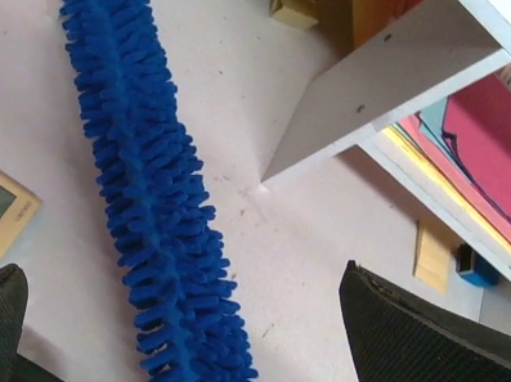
Question: fingertips to the bookshelf at pixel (381, 76), forward component along the gripper's pointing direction only?
Answer: about 26.6cm

Question: How much lateral travel brings the tool tip in line with the duster at pixel (164, 242)?
Answer: 1.4cm left

Question: How far ahead of the fingertips, along the gripper's axis, is the duster at pixel (164, 242)?
Answer: about 11.6cm

Question: State the lateral offset of the bookshelf at pixel (381, 76) with respect to the gripper tips.
Answer: 15.9cm right

